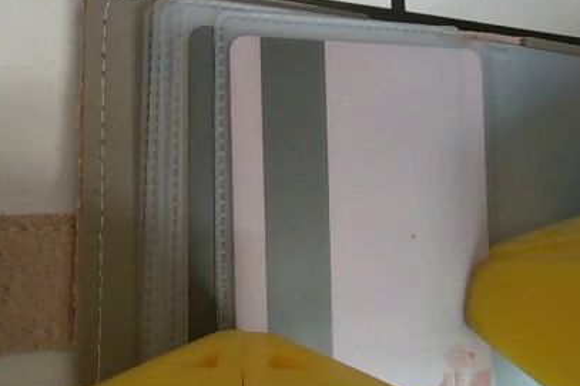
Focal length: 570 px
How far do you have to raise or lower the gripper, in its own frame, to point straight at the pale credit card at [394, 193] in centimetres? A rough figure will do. up by 2 cm
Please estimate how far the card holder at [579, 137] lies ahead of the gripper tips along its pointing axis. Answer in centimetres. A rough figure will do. 5 cm
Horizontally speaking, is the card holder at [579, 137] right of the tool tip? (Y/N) Y
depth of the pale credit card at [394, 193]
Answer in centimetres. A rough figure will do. 11 cm
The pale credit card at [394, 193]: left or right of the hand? right
